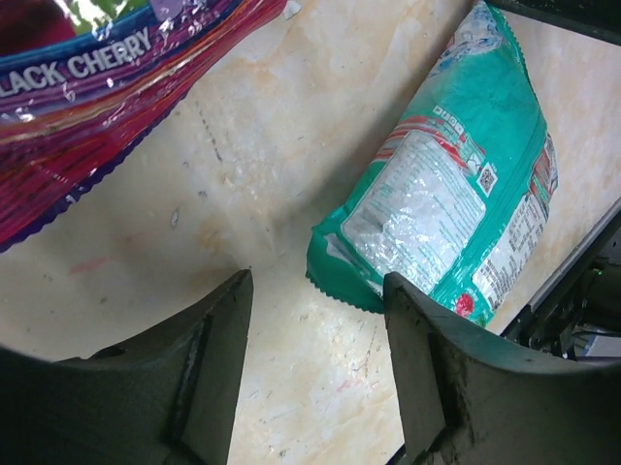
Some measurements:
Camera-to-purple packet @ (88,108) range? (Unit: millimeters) ~94 millimeters
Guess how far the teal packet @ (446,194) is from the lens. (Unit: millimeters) ~161 millimeters
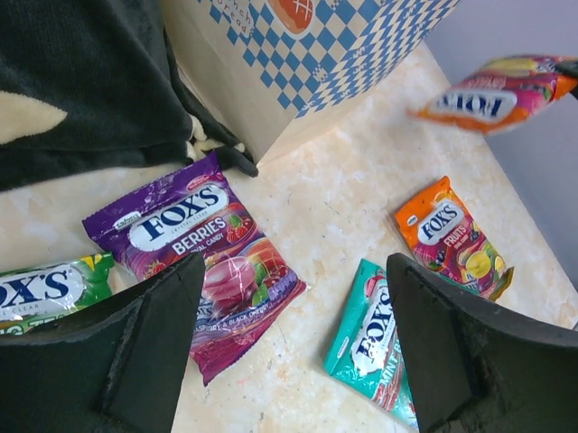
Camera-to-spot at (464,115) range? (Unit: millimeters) ~376 millimeters
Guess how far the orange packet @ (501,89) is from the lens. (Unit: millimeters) ~360 millimeters
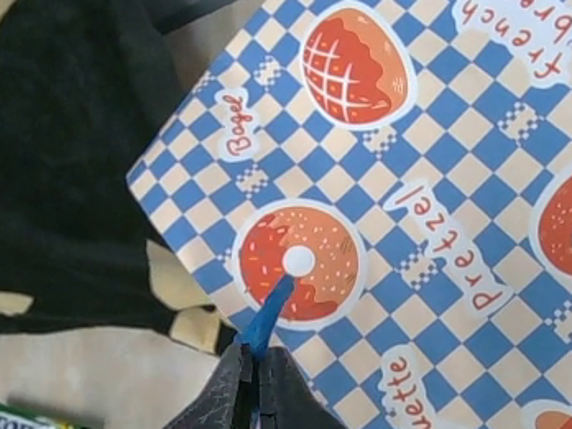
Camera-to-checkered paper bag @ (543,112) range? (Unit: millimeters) ~219 millimeters
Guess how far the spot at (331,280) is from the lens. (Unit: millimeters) ~230 millimeters
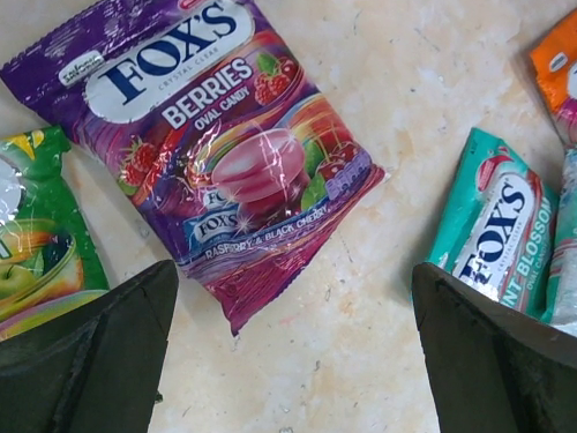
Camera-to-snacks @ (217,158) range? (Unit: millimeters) ~232 millimeters
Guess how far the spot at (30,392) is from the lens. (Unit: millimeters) ~69 millimeters
